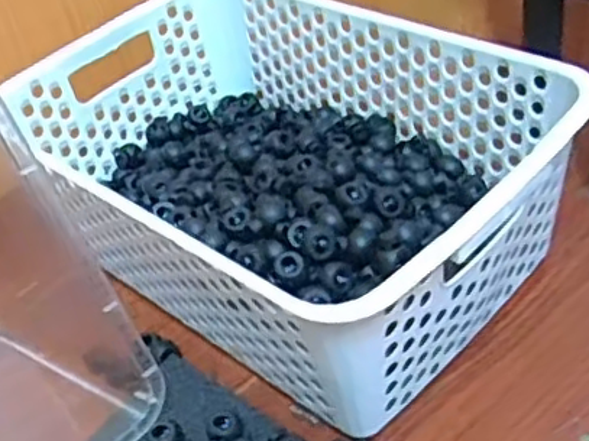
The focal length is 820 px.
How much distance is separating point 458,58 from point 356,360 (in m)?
0.195

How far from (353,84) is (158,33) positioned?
0.141 metres

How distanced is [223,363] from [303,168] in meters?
0.118

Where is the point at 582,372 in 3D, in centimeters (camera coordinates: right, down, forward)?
(14.7, 7.8, 41.6)

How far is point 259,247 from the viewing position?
0.401 meters

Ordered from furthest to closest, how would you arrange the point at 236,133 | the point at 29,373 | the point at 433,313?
the point at 236,133 > the point at 29,373 > the point at 433,313

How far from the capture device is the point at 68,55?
1.714ft

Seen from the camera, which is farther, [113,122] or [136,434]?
[113,122]

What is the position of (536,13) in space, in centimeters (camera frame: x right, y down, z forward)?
(24.6, -21.0, 84.4)

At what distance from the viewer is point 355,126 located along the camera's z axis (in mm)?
519

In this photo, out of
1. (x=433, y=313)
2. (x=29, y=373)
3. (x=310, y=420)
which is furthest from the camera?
(x=29, y=373)

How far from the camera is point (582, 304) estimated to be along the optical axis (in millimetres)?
446

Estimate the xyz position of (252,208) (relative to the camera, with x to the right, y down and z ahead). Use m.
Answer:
(-0.021, -0.006, 0.419)

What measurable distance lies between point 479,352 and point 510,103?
137 millimetres

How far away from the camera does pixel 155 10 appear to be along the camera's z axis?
21.93 inches

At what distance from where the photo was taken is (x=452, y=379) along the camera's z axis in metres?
0.427

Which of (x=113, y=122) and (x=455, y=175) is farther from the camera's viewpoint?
(x=113, y=122)

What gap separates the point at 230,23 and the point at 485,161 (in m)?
0.211

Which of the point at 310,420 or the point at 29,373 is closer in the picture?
the point at 310,420

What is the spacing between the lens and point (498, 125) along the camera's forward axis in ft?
1.525

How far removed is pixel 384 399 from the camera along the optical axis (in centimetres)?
38.6

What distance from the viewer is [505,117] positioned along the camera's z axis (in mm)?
458

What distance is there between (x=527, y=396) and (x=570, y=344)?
1.63 inches
